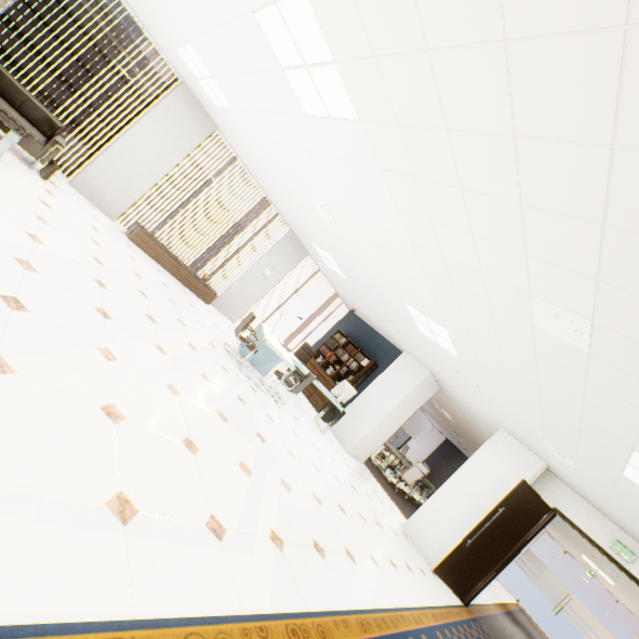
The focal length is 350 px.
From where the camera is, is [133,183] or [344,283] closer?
[133,183]

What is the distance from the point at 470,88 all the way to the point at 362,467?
8827mm

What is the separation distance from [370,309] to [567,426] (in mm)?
5242

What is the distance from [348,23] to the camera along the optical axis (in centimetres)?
232

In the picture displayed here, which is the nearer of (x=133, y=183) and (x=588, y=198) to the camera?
(x=588, y=198)

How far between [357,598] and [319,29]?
486 centimetres

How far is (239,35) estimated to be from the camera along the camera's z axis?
3.61 metres

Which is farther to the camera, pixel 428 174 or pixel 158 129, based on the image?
pixel 158 129

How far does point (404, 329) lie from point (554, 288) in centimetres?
505

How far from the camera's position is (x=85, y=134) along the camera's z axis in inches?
1934

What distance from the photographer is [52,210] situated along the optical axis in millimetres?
4581

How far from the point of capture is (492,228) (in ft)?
9.10

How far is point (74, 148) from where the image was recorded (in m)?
49.2

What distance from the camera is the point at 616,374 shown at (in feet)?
9.68

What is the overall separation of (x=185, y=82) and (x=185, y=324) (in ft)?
16.0

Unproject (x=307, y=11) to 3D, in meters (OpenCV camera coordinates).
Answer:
(-0.09, -2.28, 2.54)

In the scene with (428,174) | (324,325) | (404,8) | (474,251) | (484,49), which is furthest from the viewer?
(324,325)

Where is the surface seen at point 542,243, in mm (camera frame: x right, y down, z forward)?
(1569, -535, 2476)

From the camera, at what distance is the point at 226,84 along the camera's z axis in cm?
502

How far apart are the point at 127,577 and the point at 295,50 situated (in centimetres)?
390

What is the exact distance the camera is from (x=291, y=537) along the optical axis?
3122 millimetres

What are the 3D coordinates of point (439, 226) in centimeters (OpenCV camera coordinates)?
(116, -90, 337)

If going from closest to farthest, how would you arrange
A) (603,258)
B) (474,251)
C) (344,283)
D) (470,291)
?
(603,258)
(474,251)
(470,291)
(344,283)
